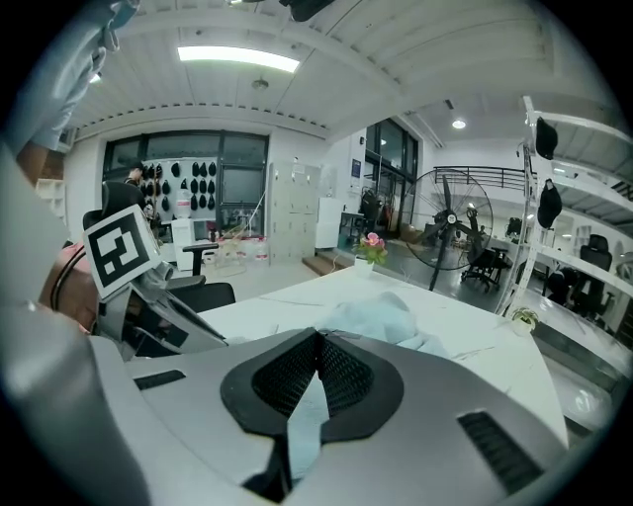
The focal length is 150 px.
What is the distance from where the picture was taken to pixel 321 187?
289.3cm

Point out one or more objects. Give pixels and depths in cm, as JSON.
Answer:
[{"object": "pedestal fan", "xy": [450, 222], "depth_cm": 85.2}]

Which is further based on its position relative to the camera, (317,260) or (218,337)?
(317,260)

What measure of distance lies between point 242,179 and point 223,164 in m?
0.50

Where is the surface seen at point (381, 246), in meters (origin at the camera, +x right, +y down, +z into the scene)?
(0.218, -0.034, 0.488)

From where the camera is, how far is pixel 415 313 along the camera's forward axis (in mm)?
325

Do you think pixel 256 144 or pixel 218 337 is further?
pixel 256 144

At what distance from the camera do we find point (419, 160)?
478.8 centimetres

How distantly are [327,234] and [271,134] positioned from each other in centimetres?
229.8

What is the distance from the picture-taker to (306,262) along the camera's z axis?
2764 mm

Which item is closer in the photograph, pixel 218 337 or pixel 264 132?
pixel 218 337

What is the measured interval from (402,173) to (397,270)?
4.55 m

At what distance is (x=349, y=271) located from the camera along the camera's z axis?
58.1cm

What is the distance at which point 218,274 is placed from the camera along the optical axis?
82.38 inches

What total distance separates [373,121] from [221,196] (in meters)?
3.05

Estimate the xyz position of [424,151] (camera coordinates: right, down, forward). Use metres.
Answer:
(4.406, -4.306, 4.600)

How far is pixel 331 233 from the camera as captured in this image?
304.6 centimetres

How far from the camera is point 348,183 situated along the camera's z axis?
339.0 cm
